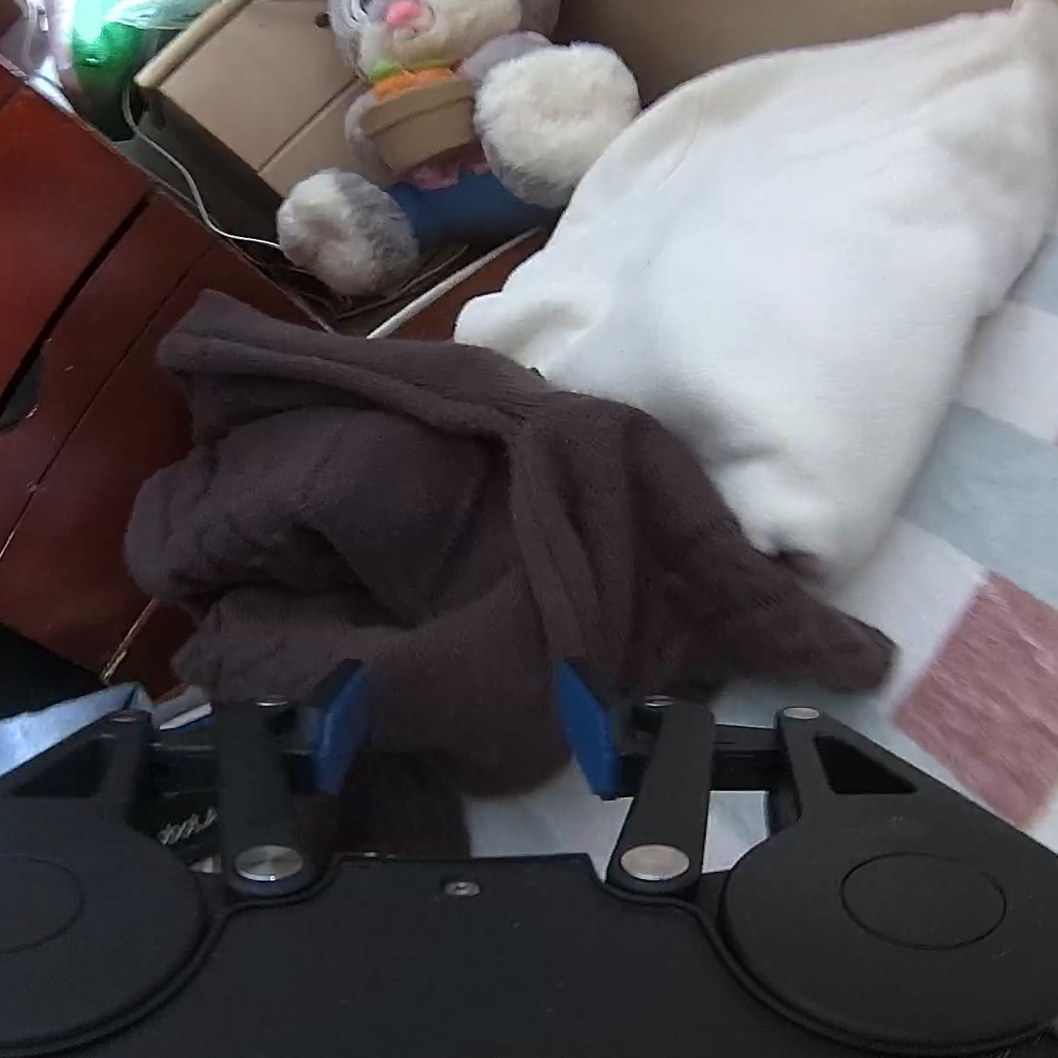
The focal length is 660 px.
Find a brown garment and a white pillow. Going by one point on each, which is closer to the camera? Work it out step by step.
Brown garment: pixel (437, 516), depth ≈ 26.4 cm
White pillow: pixel (774, 267), depth ≈ 20.6 cm
Depths: 20.6 < 26.4
Closer: white pillow
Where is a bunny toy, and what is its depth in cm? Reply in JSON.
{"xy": [481, 120], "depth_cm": 38.6}
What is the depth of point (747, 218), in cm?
22.8
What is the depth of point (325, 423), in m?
0.286
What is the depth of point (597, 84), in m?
0.355
